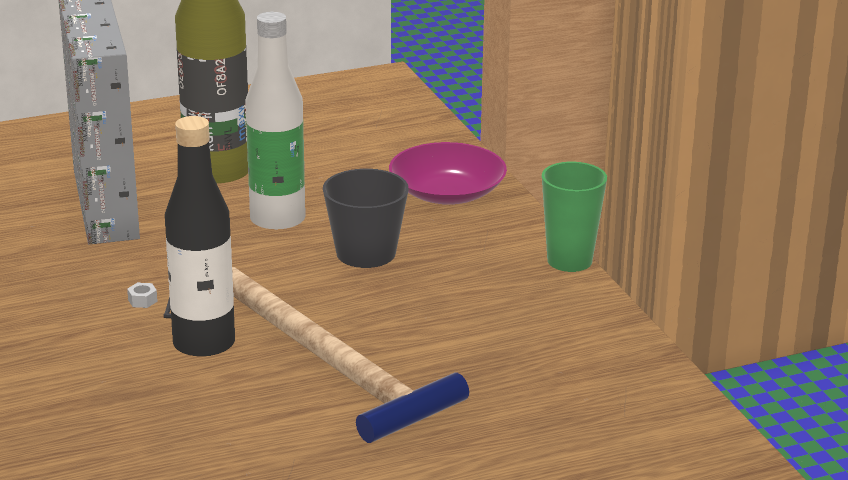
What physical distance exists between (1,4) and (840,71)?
141.5 cm

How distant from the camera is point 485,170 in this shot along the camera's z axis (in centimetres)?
210.1

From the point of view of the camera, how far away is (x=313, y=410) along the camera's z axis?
1.703 meters

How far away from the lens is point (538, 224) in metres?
2.019

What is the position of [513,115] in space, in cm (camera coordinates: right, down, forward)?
(15.0, -20.8, 313.1)

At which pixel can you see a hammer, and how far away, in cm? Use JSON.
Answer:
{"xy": [355, 366], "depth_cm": 172.7}

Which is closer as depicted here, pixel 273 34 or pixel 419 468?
pixel 419 468

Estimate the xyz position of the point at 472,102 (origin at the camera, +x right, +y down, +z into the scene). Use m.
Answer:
(0.109, -0.308, 4.195)

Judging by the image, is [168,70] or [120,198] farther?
[168,70]

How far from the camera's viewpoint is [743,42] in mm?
2928

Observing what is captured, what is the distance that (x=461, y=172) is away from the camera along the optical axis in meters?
2.113

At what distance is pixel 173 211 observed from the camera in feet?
5.643

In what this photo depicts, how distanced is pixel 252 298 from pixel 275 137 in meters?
0.200

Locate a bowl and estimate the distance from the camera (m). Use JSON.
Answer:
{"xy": [449, 171], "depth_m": 2.115}

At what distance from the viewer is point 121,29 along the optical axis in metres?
2.318

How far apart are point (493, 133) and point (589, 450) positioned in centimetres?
158.6

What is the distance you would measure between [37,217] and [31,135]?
8.16 inches

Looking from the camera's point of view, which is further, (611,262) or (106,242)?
(611,262)

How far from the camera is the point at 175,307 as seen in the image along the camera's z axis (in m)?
1.767
